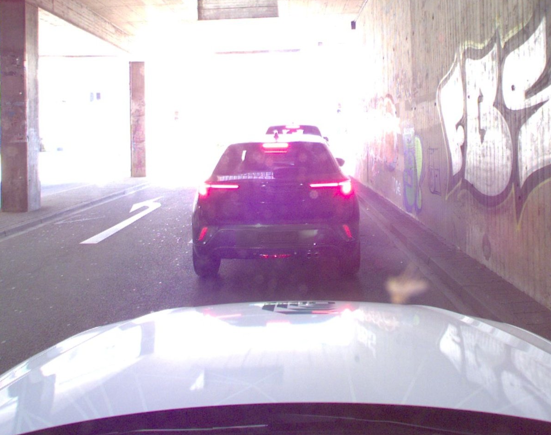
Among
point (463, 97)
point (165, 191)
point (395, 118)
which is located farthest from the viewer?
point (165, 191)

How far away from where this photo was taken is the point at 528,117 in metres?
3.68

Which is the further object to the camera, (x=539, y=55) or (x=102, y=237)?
(x=102, y=237)

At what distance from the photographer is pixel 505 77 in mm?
3944

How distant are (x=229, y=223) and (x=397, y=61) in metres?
5.24

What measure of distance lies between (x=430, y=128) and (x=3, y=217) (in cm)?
744

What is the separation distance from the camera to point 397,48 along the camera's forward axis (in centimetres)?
782

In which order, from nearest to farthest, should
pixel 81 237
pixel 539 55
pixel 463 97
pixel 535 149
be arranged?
pixel 539 55 → pixel 535 149 → pixel 463 97 → pixel 81 237

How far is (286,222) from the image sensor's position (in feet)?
14.4

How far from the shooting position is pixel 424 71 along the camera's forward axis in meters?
6.38

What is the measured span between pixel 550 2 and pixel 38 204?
9.17 meters

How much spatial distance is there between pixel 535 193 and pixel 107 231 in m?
6.07

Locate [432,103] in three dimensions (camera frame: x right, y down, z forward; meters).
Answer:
(2.28, -1.62, 6.14)

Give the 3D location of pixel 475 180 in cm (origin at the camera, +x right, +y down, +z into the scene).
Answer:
(225, -43, 490)

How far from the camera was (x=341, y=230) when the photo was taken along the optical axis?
457 centimetres

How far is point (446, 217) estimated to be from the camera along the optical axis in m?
5.95

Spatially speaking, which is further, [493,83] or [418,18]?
[418,18]

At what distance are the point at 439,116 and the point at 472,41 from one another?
1377 mm

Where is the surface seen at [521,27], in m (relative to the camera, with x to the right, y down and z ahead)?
(2.17, -1.64, 3.60)

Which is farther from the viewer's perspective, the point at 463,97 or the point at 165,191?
the point at 165,191

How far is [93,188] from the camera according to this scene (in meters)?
12.5

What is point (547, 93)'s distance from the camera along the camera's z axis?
3339 mm

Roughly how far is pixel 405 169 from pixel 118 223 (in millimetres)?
5116
